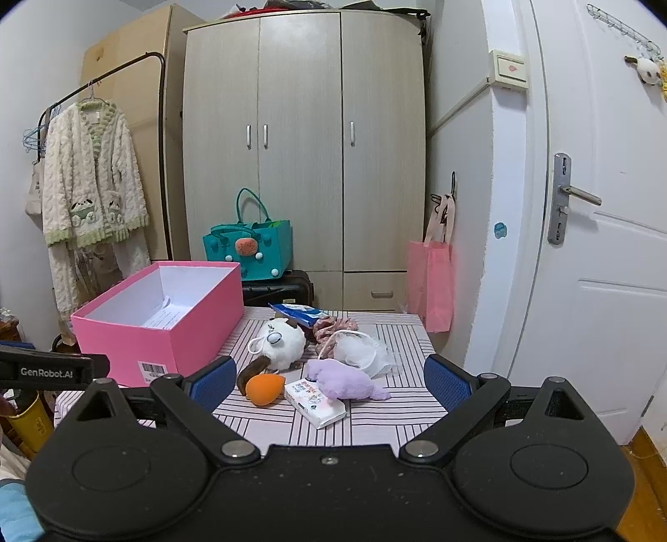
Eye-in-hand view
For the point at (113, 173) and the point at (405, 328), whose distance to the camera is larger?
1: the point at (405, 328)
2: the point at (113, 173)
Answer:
2
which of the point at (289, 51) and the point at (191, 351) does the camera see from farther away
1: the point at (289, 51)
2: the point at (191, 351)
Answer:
1
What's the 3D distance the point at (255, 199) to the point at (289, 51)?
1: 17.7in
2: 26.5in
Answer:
2
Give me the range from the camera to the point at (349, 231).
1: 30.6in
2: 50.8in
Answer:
2
